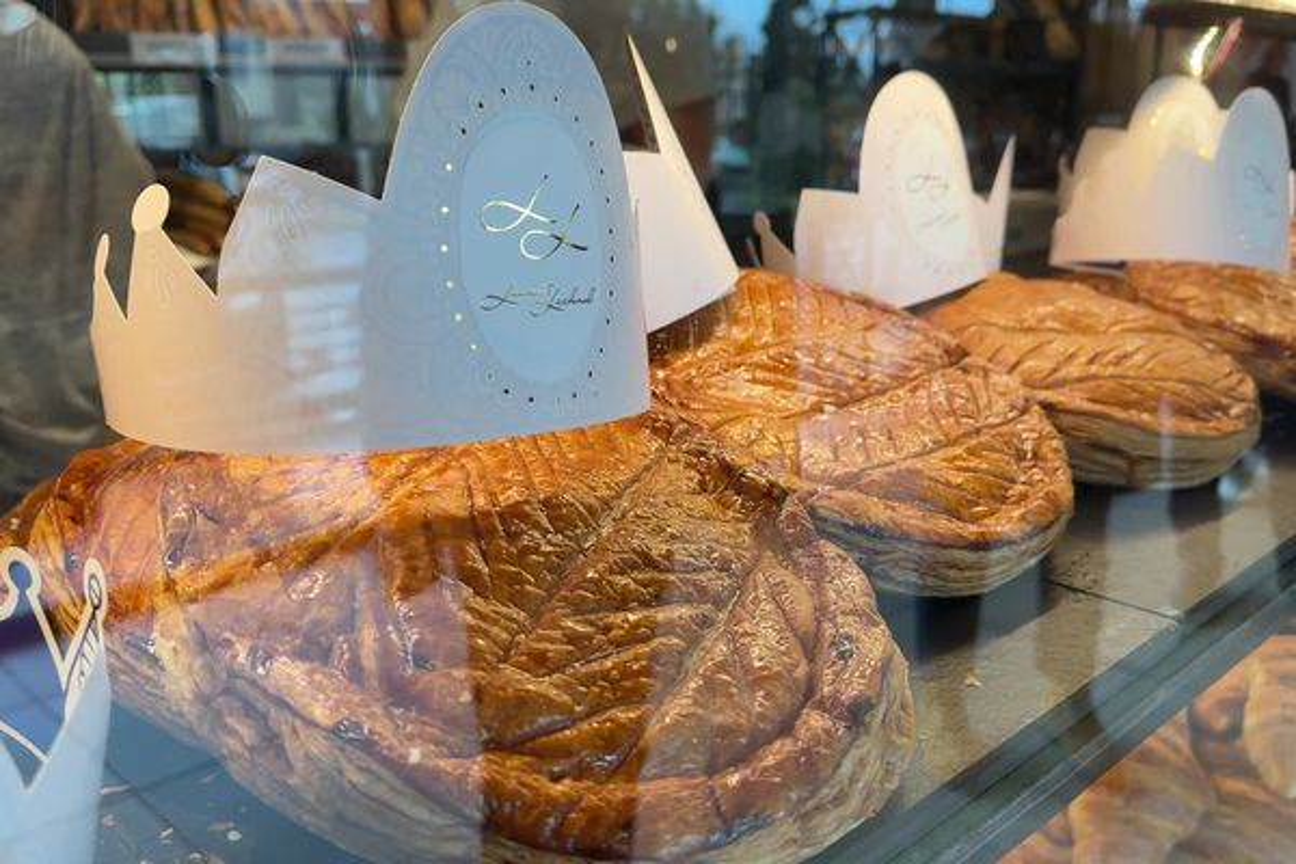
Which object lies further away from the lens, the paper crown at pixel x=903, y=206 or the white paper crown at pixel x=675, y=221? Farther: the paper crown
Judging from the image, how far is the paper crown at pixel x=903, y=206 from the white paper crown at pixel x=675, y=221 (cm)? About 19.3 centimeters.
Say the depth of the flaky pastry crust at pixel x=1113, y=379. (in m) 1.034 meters or so.
